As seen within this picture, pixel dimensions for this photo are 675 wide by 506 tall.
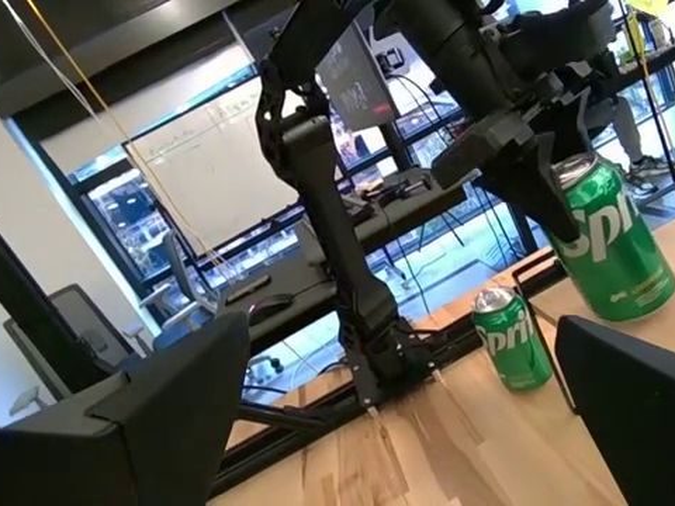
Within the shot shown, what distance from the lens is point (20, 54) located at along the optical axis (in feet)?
10.394

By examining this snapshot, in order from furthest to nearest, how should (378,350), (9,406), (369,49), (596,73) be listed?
1. (9,406)
2. (596,73)
3. (369,49)
4. (378,350)

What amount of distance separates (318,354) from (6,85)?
9.026 ft

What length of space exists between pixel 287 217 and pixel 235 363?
3.333 m

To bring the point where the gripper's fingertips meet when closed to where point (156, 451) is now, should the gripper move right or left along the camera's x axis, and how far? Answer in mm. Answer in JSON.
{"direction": "left", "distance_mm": 45}

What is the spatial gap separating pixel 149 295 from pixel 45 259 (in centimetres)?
68.1

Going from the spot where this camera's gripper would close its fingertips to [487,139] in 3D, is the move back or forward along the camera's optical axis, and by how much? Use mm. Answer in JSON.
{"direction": "forward", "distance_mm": 156}

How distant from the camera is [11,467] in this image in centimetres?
4.5

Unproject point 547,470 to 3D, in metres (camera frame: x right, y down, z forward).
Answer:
(0.207, 0.213, 0.430)

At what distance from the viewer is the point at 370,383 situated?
2.257ft

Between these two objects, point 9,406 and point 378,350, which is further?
point 9,406

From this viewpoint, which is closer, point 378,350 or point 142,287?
point 378,350

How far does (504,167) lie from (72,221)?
351.4 cm

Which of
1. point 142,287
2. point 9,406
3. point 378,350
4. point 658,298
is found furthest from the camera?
point 142,287

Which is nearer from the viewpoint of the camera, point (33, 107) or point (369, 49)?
point (369, 49)

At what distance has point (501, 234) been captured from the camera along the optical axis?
3.163 metres

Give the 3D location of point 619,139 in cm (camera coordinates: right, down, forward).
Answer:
(171.4, -68.9, 262.9)

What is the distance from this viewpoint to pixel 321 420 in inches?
26.70

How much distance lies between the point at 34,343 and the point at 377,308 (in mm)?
438

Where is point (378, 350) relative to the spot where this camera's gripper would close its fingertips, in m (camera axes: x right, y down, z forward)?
(0.043, 0.124, 0.556)

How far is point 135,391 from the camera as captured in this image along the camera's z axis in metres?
0.069

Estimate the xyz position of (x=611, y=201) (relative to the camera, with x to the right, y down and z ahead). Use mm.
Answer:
(190, -36, 301)

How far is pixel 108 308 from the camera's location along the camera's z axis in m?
3.248

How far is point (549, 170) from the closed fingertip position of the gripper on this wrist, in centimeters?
24.2

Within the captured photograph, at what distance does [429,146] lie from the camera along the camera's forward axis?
11.287 ft

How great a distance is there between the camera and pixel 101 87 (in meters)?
3.298

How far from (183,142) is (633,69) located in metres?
2.775
